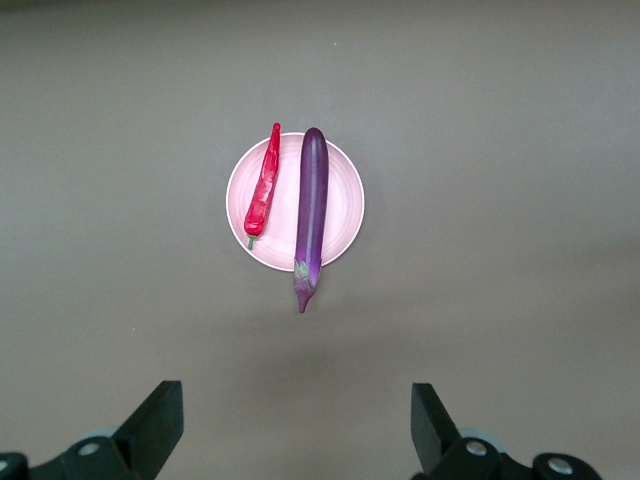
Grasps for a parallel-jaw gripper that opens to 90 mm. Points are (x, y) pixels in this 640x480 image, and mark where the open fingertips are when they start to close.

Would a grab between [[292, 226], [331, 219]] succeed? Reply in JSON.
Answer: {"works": true}

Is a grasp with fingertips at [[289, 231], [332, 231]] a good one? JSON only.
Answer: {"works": true}

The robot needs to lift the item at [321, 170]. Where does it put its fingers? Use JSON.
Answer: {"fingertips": [[290, 220], [331, 222]]}

